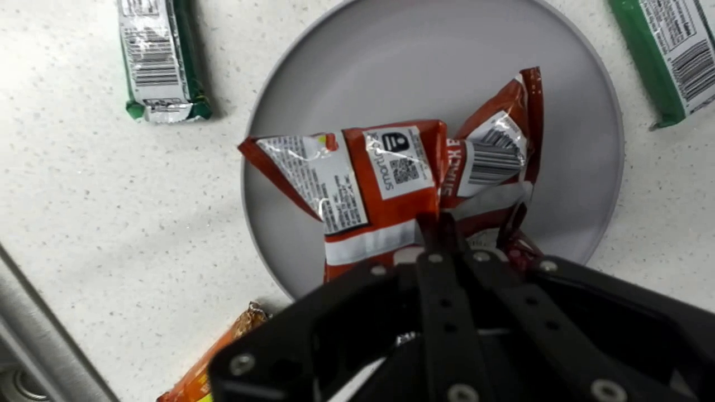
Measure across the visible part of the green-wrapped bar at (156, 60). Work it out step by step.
Real size ≈ 3.9 cm
Endpoints: (125, 63), (195, 57)
Size in pixels = √((195 − 125)² + (63 − 57)²) = 70 px
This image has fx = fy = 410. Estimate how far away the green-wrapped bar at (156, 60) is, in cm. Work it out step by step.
Distance from the camera = focal length × real size ÷ size in pixels = 410 × 3.9 ÷ 70 = 22.8 cm
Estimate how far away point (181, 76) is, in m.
0.239
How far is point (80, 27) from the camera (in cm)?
24.9
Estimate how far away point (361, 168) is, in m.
0.162
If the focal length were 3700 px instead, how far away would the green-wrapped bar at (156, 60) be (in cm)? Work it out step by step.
Distance from the camera = focal length × real size ÷ size in pixels = 3700 × 3.9 ÷ 70 = 206.1 cm
